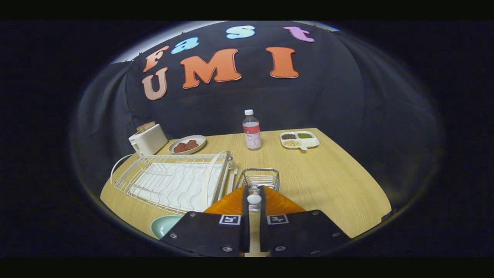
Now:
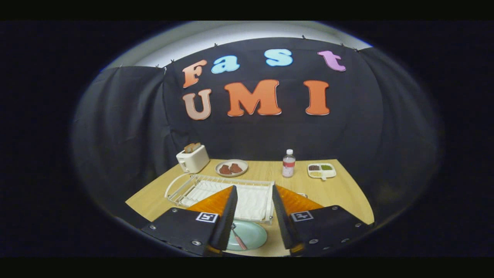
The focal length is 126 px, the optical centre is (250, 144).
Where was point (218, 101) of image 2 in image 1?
[174, 76]
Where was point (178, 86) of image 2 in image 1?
[139, 72]
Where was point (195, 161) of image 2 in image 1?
[148, 142]
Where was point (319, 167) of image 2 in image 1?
[296, 136]
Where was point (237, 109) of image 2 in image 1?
[192, 80]
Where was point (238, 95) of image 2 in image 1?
[193, 66]
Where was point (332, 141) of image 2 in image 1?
[306, 108]
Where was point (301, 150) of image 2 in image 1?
[270, 118]
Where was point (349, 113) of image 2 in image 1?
[323, 76]
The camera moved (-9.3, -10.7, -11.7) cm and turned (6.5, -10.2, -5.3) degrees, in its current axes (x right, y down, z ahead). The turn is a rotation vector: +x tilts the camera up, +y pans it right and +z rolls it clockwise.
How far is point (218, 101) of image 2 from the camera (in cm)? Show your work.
Same point in image 1: (174, 76)
Lens distortion: too large to triangulate
Depth ≈ 78.4 cm
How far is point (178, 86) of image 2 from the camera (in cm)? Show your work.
Same point in image 1: (139, 72)
Lens distortion: too large to triangulate
Depth ≈ 81.0 cm
